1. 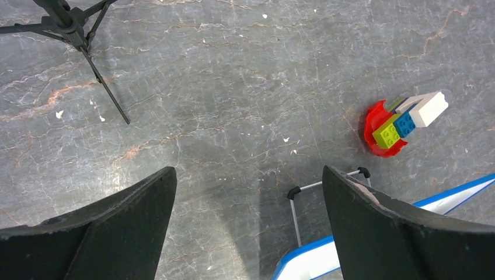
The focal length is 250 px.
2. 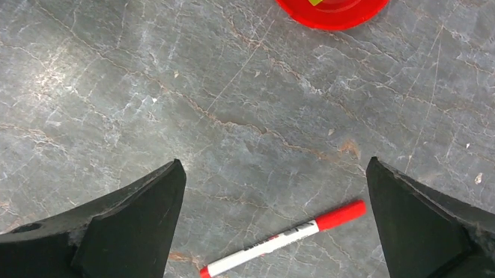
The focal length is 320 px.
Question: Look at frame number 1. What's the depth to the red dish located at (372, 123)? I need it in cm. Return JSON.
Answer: {"value_cm": 43.7}

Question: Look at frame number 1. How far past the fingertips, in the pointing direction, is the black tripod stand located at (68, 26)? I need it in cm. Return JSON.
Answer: {"value_cm": 17.2}

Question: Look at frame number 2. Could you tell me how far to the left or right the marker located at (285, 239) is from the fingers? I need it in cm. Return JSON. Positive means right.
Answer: {"right_cm": 0.7}

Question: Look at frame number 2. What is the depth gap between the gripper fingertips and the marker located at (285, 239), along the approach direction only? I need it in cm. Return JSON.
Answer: {"value_cm": 1.3}

